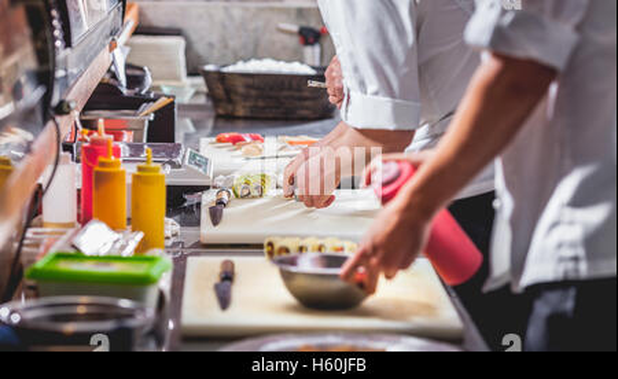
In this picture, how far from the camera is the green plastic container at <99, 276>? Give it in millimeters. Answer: Approximately 2042 mm.
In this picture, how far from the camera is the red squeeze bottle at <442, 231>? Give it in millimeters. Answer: Approximately 2152 mm.
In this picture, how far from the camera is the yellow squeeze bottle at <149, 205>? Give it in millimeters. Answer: Approximately 2477 mm.
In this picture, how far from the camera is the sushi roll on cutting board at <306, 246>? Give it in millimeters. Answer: Approximately 2370 mm.
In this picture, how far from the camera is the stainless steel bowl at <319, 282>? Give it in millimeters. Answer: Approximately 2113 mm.
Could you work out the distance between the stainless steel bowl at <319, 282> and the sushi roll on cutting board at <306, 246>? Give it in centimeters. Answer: About 26.1 cm, straight-line.
